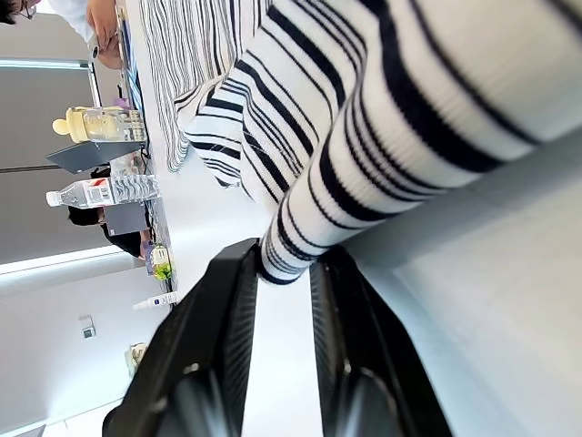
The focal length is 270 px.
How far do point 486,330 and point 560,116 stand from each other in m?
0.05

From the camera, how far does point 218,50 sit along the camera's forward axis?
0.14 metres

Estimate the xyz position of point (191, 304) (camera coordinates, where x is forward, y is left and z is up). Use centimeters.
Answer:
(6.3, 2.3, -1.6)

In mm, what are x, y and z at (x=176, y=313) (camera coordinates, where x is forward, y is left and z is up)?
(63, 26, -18)

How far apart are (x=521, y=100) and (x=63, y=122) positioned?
907 mm

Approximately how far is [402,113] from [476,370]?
0.07 metres

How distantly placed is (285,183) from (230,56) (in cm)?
8.0

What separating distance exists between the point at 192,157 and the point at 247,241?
177 mm

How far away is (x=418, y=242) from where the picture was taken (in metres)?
0.07

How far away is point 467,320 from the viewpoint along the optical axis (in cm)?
7.1

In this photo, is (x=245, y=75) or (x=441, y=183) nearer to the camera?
(x=441, y=183)

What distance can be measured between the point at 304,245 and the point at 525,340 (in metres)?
0.06

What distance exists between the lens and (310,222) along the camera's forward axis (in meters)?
0.07

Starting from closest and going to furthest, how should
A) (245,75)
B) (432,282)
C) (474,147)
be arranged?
(474,147) → (432,282) → (245,75)

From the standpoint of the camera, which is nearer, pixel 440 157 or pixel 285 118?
pixel 440 157

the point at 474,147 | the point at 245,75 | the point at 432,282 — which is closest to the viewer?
the point at 474,147

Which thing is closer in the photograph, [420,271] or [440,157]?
[440,157]

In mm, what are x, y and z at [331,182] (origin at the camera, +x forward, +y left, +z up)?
(61, -8, 11)

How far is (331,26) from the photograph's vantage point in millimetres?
72

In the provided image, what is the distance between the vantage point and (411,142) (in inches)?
2.09

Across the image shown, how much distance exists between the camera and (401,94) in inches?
1.99

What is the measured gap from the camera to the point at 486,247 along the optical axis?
6.5 centimetres

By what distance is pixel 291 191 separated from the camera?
2.74 inches
